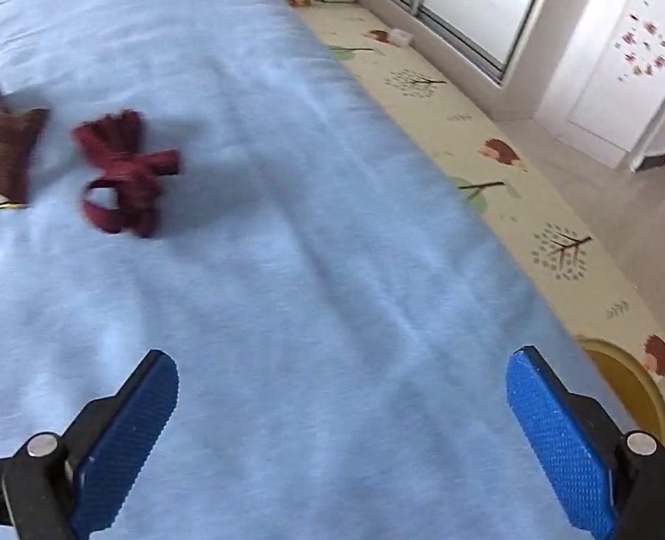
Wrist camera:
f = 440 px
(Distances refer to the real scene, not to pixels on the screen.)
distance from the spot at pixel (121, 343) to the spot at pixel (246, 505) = 8.9 cm
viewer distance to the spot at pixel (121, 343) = 17.9 cm
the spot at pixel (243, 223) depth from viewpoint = 23.6 cm
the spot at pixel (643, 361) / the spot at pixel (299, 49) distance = 103.3 cm
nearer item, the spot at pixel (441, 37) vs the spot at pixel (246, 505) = the spot at pixel (246, 505)
